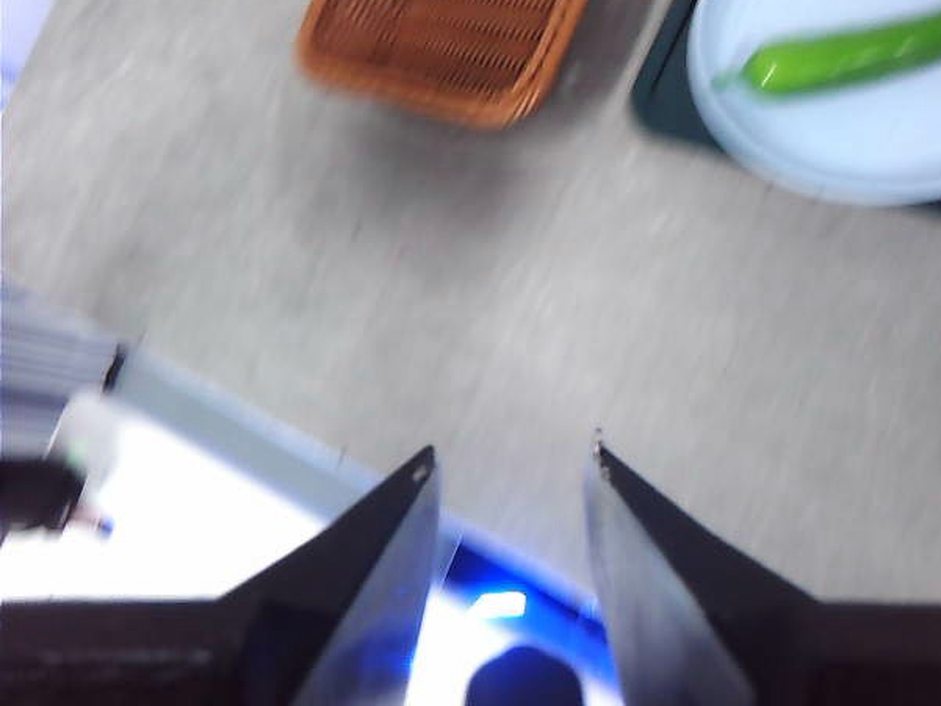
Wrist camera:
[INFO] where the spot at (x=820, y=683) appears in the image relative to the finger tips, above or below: Below
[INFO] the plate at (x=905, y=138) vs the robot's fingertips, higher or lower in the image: Higher
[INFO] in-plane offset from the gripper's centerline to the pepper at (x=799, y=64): Right 15 cm, then up 7 cm
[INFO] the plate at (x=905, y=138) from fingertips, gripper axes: Right 20 cm, then up 3 cm, then forward 26 cm
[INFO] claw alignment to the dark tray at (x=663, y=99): Right 9 cm, then up 5 cm
